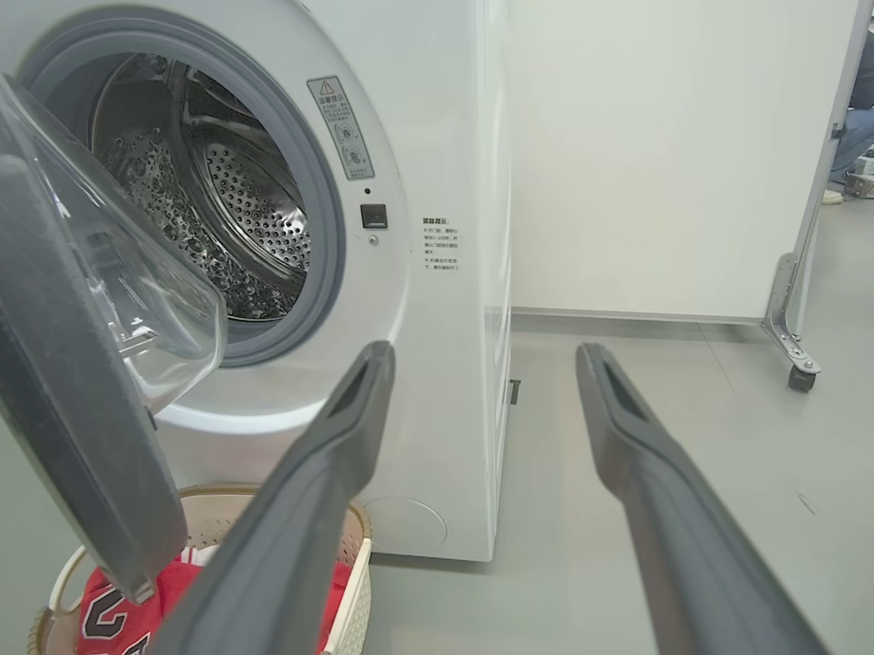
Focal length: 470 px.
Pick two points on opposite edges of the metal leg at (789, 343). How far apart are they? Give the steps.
Real size ≈ 24.3 cm
Edges: (776, 271), (798, 390)
Size in the image = √((798 - 776)² + (390 - 271)²) = 121 px
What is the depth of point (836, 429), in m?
0.76
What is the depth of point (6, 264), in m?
0.15
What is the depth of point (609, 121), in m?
0.83
